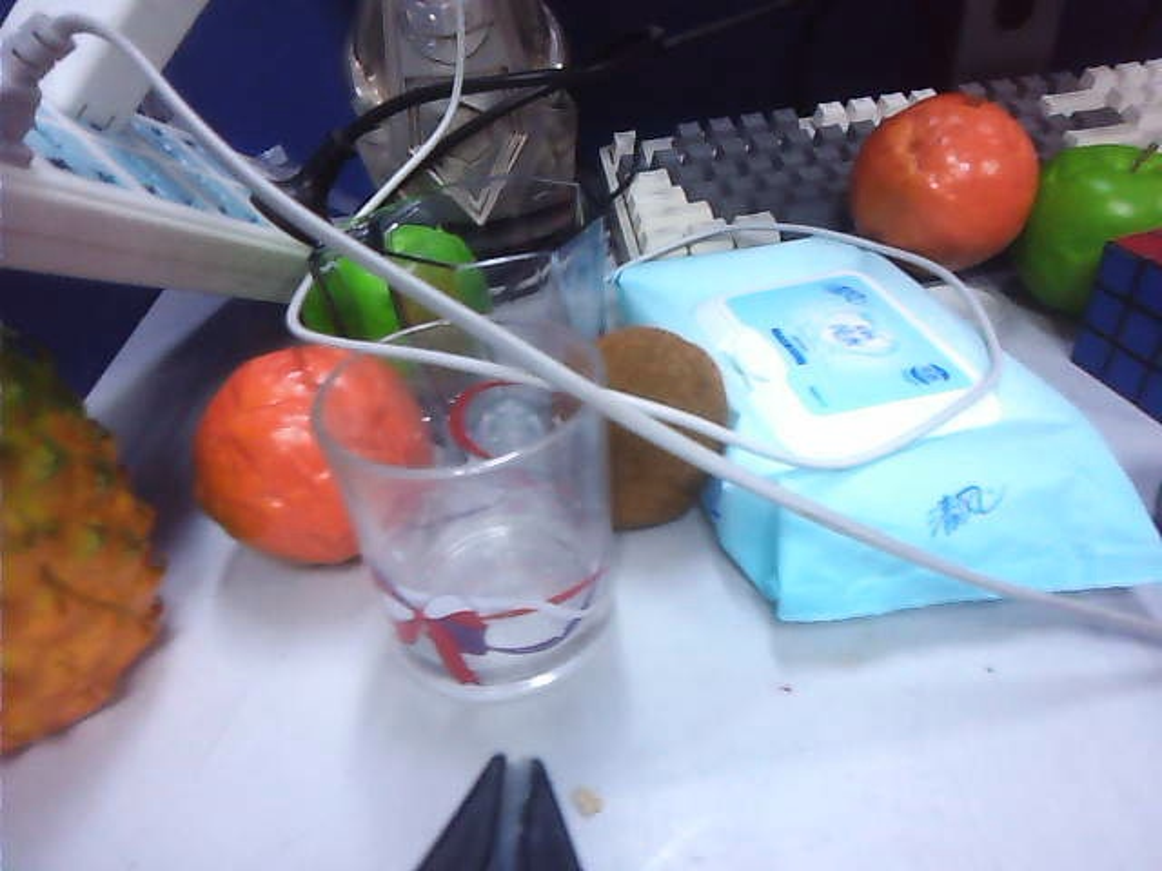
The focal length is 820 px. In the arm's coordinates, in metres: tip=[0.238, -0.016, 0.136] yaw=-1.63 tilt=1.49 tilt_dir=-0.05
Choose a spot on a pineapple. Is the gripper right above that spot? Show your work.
Pineapple: pixel (82, 572)
Going straight down, the gripper lands: below the image
Gap right in the image: about -0.145 m
Gap up in the image: about 0.113 m
Image right, in the arm's axes = (cos(yaw), sin(yaw)) = (cos(-1.63), sin(-1.63)) = (-0.059, -0.998)
Image up, in the arm's axes = (-sin(yaw), cos(yaw)) = (0.998, -0.059)
Move = gap right * image right + gap up * image up = -0.145 * (-0.059, -0.998) + 0.113 * (0.998, -0.059) = (0.121, 0.138) m
Goal = tip + move = (0.238, -0.016) + (0.121, 0.138) = (0.359, 0.122) m
Length of the move = sqrt(0.121^2 + 0.138^2) = 0.184 m
Lined up (within 0.02 m)? 0.184 >= 0.02, so no
